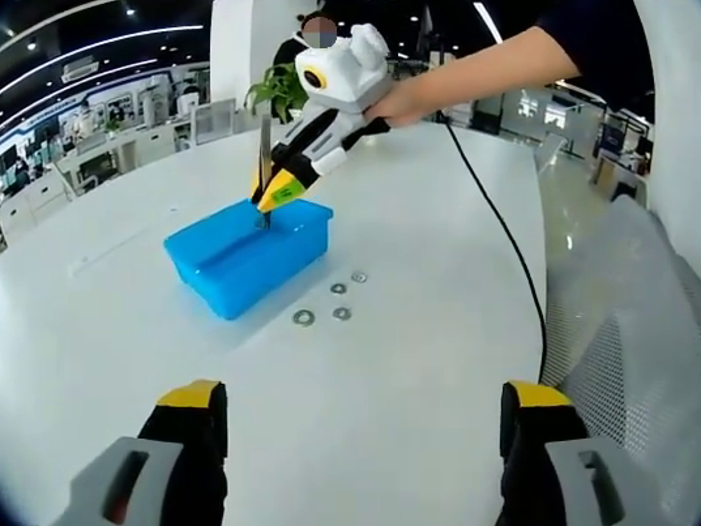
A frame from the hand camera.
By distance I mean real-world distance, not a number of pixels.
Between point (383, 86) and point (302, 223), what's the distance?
0.192 metres
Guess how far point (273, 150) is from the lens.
0.262 metres
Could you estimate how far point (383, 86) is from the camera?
0.224 metres
